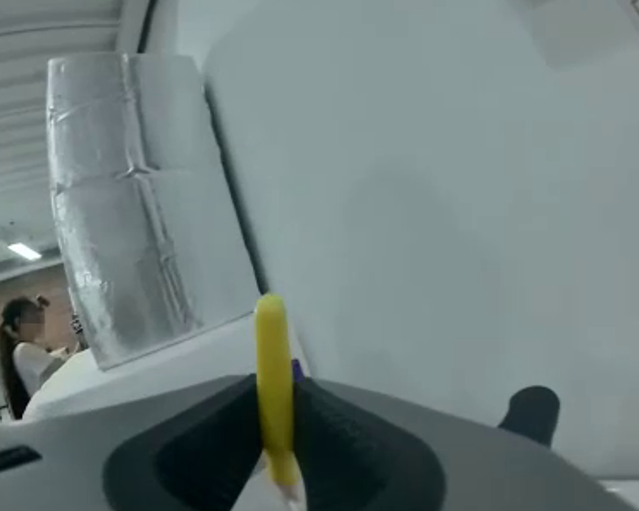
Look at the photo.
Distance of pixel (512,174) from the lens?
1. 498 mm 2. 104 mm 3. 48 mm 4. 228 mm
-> 4
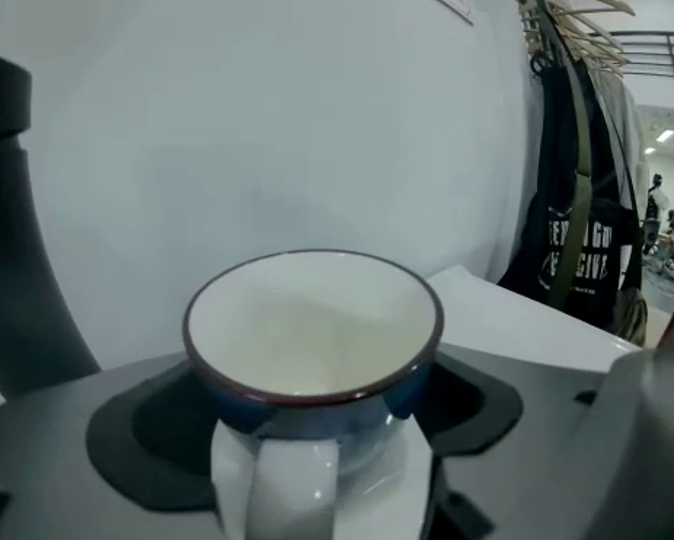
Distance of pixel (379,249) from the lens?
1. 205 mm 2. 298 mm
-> 1
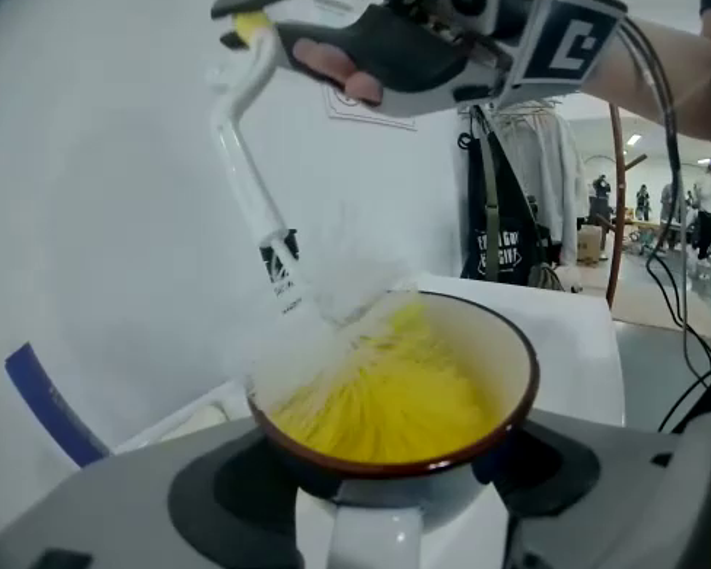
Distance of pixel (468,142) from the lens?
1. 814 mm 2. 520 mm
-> 2
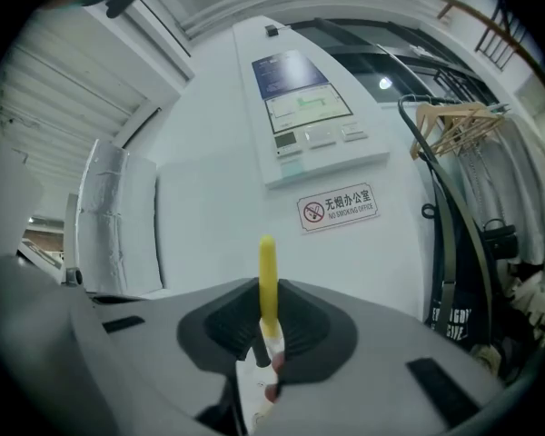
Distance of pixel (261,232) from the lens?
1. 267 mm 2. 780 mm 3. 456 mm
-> 3
